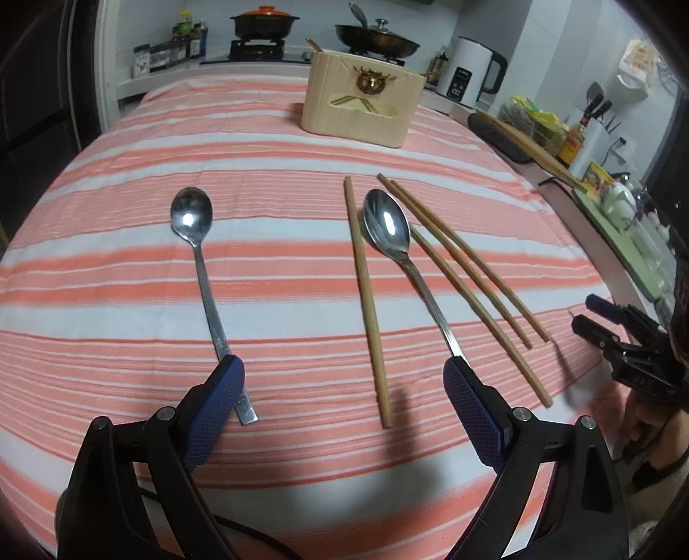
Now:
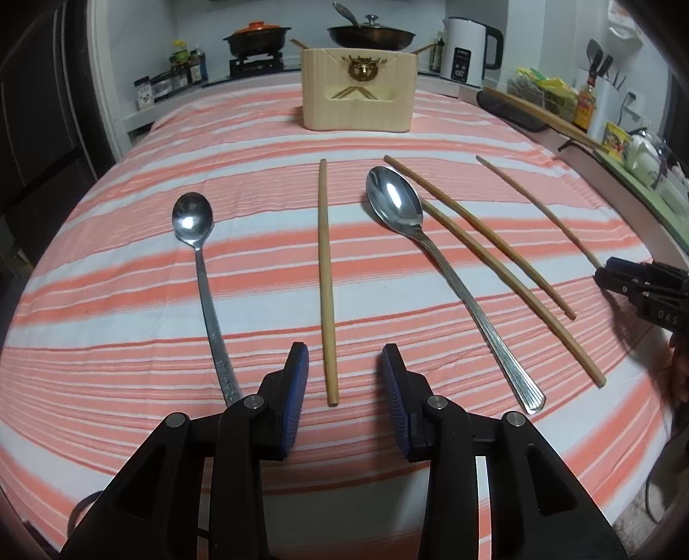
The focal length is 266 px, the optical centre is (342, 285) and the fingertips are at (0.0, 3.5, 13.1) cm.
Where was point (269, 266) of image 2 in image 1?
[269, 275]
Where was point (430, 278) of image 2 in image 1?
[412, 302]
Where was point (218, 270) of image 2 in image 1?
[219, 273]
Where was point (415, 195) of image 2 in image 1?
[405, 221]
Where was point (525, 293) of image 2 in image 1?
[491, 322]
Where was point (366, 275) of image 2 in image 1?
[358, 294]
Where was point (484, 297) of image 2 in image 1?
[456, 323]
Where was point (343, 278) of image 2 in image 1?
[337, 294]
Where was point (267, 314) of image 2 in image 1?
[269, 323]
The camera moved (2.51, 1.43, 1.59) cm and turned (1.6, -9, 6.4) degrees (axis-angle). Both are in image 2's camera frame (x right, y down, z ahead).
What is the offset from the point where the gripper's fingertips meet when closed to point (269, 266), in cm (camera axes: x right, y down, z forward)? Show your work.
Same point in image 1: (269, 275)
Lens distortion: small
Without the rotation = (269, 275) rotated by (-1.6, 9, -6.4) degrees = (312, 288)
Disparity in x = 312 - 269 = 43 px
Pixels from centre = 312 - 342 = -30 px
Depth = (focal length * move right - pixels from centre * move ahead) / disparity = (266 * 2.51 - (-30) * 1.59) / 43 = (667.66 - (-47.7)) / 43 = 715.36 / 43 = 16.6 cm
Right of the camera = (x - centre x) * depth / focal length = (269 - 342) * 16.6 / 266 = -4.6 cm
Down from the camera = (y - centre y) * depth / focal length = (266 - 285) * 16.6 / 266 = -1.2 cm
From the fingertips = (right, down, depth) - fingertips = (-4.6, -1.2, 16.6) - (0.0, 3.5, 13.1) = (-4.6, -4.7, 3.5) cm
Is that point where the fingertips would close? no
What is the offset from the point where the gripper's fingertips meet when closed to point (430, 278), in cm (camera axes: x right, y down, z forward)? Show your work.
Same point in image 1: (412, 302)
Lens distortion: small
Without the rotation = (412, 302) rotated by (-1.6, 9, -6.4) degrees = (461, 300)
Disparity in x = 461 - 430 = 31 px
Pixels from centre = 461 - 342 = 119 px
Depth = (focal length * move right - pixels from centre * move ahead) / disparity = (266 * 2.51 - 119 * 1.59) / 31 = (667.66 - 189.21) / 31 = 478.45 / 31 = 15.4 cm
Right of the camera ≈ 5.3 cm
Down from the camera ≈ -0.4 cm
From the fingertips = (right, down, depth) - fingertips = (5.3, -0.4, 15.4) - (0.0, 3.5, 13.1) = (5.3, -3.9, 2.3) cm
Is that point where the fingertips would close? no
